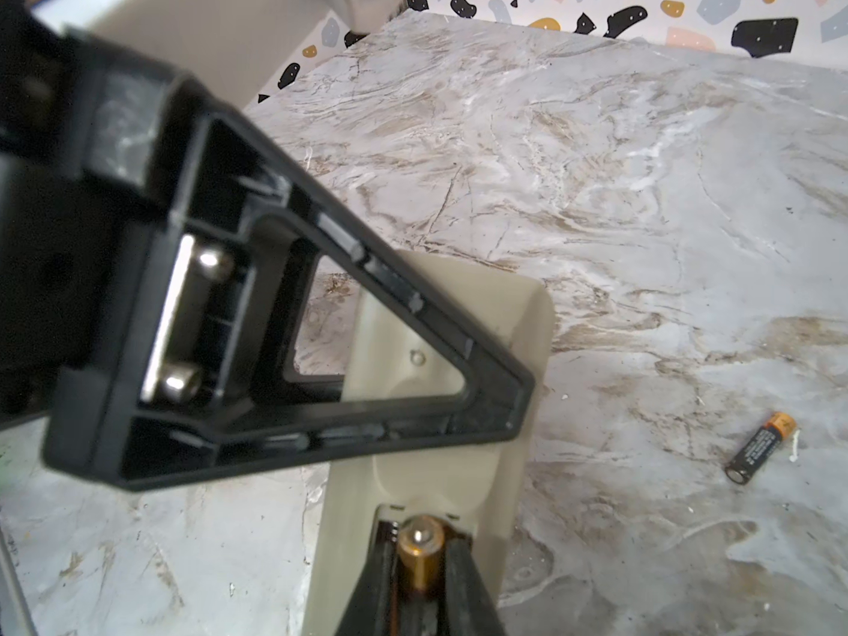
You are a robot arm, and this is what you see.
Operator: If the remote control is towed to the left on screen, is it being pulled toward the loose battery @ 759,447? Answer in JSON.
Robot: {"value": "no"}
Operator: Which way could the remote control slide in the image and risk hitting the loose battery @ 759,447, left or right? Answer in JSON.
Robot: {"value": "right"}
